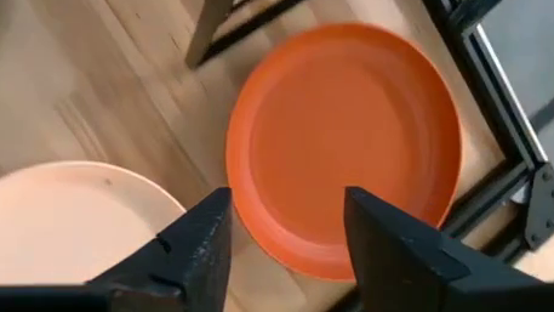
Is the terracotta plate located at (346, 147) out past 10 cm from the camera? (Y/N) Y
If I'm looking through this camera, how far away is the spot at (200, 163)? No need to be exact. 30 cm
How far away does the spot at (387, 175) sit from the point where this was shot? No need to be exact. 34 cm
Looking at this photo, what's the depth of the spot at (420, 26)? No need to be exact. 35 cm
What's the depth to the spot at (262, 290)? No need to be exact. 32 cm
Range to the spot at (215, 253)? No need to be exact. 8 cm
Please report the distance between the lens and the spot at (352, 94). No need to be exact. 33 cm
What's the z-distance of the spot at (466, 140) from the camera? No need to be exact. 37 cm
